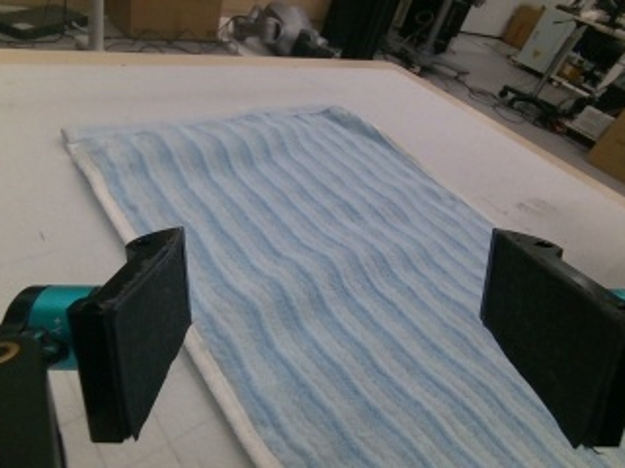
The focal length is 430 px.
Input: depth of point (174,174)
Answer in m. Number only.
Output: 0.265
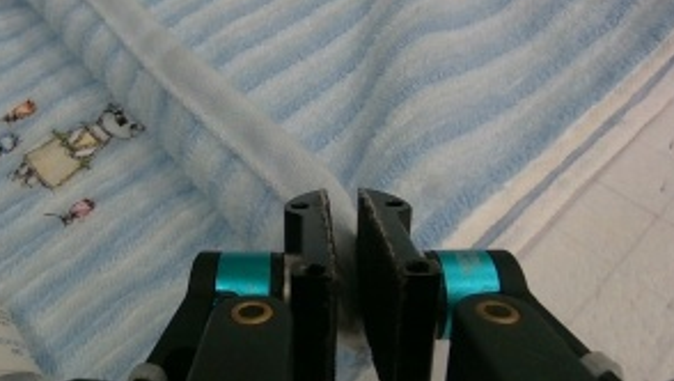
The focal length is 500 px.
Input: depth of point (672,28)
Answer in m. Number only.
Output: 0.197
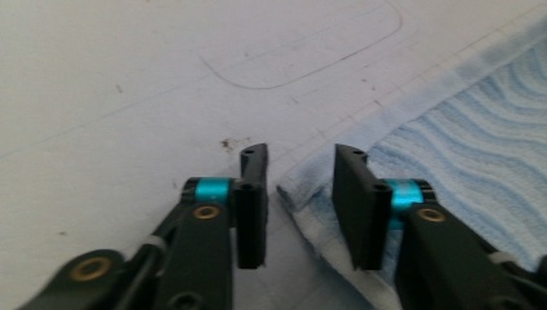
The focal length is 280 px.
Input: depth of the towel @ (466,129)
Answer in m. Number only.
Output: 0.139
